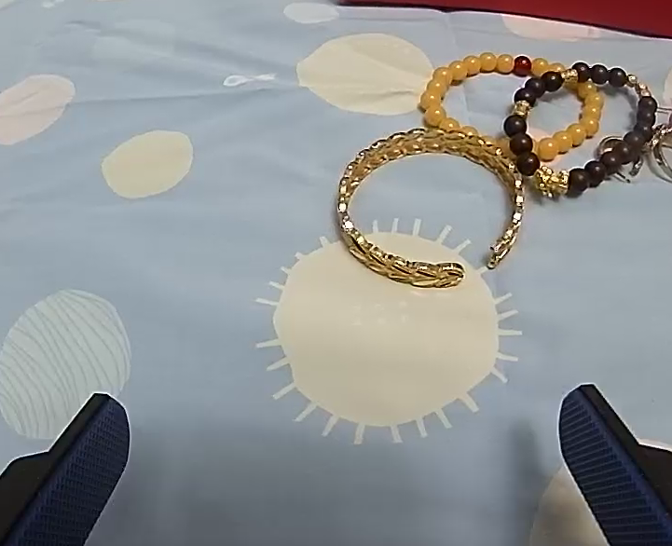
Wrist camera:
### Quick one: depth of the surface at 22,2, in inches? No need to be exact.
11 in

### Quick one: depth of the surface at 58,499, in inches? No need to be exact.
3 in

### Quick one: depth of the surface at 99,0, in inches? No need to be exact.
10 in

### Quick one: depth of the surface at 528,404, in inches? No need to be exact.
5 in

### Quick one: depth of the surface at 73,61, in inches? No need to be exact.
9 in

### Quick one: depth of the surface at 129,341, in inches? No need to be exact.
6 in

